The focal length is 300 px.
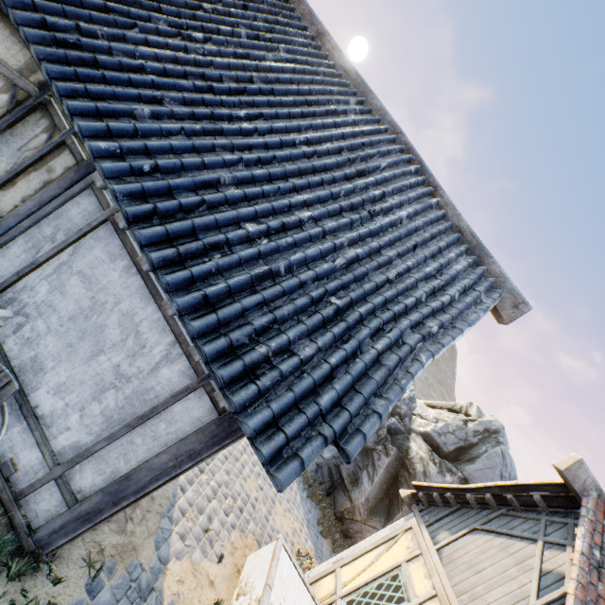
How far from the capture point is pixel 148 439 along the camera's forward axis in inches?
117

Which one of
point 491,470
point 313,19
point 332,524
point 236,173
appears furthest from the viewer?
point 491,470

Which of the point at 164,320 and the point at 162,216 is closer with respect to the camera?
the point at 162,216

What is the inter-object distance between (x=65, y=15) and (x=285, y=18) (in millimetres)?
3109

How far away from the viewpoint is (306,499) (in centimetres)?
969

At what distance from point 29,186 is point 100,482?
10.5ft

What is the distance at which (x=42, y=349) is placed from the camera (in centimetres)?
316

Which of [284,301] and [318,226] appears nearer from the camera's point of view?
[284,301]

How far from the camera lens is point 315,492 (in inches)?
398

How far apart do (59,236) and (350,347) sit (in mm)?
3240

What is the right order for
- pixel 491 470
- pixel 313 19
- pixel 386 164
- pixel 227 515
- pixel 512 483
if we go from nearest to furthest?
pixel 386 164, pixel 313 19, pixel 512 483, pixel 227 515, pixel 491 470

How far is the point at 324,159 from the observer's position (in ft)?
11.6

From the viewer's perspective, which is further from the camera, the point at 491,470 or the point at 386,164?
the point at 491,470

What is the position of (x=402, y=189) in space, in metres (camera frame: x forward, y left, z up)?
(3.95, -1.30, 1.47)

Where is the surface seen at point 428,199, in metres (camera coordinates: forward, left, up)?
(4.22, -1.76, 1.43)

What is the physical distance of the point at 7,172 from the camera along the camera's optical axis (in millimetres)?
3275

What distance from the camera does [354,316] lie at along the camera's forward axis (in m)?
2.73

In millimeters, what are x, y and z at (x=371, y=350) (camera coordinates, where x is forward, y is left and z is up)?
(2664, -604, -420)

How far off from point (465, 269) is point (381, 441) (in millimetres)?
9498

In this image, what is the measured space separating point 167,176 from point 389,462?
456 inches

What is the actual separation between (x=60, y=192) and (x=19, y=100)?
1.03 meters

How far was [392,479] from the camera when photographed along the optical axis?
10.9 meters

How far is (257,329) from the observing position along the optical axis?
223cm
